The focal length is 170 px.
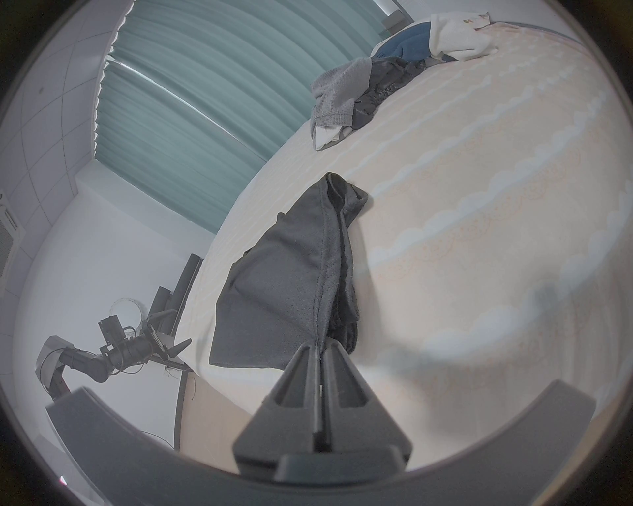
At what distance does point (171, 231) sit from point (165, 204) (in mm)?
446

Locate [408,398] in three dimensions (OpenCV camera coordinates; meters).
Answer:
(0.050, 0.079, 0.068)

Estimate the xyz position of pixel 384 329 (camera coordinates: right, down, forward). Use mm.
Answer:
(44, 49, 99)

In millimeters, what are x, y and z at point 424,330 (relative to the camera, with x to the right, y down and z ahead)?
(61, 43, 82)

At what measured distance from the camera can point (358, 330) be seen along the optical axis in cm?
11.1

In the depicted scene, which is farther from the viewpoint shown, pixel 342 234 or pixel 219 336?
pixel 219 336

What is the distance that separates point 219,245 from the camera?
0.828m

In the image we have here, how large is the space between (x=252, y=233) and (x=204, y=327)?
0.297m

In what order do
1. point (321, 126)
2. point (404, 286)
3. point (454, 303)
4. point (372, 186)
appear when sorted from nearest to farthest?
1. point (454, 303)
2. point (404, 286)
3. point (372, 186)
4. point (321, 126)

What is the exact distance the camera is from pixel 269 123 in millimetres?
1299

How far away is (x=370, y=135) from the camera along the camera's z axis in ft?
0.794

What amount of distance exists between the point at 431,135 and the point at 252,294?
0.949 ft

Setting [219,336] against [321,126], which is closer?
[219,336]

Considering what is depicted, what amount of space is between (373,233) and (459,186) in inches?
3.19

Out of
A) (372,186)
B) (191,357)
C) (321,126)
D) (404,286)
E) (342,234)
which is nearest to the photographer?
(404,286)

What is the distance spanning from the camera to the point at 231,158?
1.572m

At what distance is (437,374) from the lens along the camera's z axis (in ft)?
0.213

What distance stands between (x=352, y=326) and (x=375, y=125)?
321 millimetres

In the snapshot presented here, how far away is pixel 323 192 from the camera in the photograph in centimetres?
18.3

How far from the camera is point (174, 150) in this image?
1400 millimetres

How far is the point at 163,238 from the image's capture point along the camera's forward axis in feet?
6.306

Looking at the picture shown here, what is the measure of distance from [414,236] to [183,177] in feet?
8.226

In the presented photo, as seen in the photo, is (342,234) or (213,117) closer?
(342,234)
